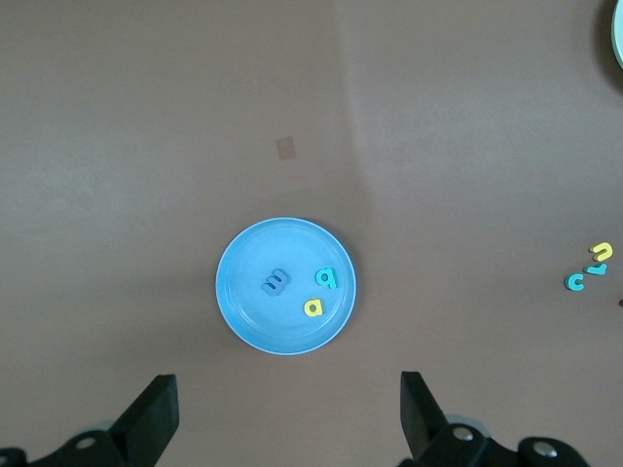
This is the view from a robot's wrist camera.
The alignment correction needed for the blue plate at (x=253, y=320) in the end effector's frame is 0.080 m to the left and 0.093 m down.
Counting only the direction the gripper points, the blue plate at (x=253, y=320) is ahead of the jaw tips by 0.382 m.
